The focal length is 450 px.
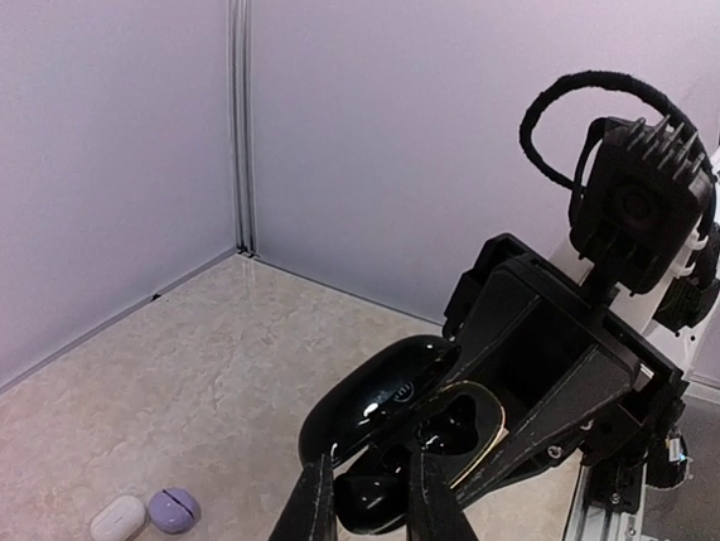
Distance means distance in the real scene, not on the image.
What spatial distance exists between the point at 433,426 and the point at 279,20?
0.78 metres

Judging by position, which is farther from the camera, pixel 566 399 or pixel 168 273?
pixel 168 273

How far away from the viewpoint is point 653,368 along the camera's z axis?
0.15m

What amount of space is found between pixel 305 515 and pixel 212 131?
32.37 inches

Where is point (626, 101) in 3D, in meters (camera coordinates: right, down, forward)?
(0.355, -0.223, 0.490)

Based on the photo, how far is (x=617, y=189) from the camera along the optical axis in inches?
4.34

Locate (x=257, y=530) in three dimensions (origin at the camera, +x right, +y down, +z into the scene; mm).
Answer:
(-102, 260, 387)

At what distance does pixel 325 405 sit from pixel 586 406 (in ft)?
0.27

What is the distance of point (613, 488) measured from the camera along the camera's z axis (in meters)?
0.40

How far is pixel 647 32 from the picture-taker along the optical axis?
436 millimetres

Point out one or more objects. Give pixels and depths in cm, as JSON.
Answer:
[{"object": "open black case", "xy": [380, 401], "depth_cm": 11.4}]

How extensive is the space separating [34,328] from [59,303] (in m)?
0.06

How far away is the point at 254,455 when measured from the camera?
1.542ft

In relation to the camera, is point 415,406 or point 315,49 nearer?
point 415,406

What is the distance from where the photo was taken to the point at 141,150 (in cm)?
65.7

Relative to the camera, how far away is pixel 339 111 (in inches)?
28.48

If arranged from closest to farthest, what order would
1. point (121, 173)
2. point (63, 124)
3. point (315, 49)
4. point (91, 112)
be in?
point (63, 124), point (91, 112), point (121, 173), point (315, 49)

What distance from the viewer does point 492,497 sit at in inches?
16.85
